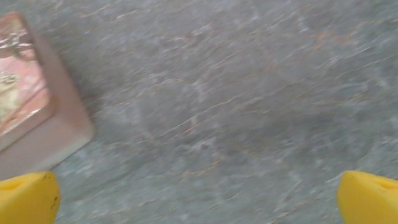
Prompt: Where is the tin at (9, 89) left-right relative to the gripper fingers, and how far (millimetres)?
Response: 183 millimetres left

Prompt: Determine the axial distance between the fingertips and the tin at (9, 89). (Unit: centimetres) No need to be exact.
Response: about 17 centimetres

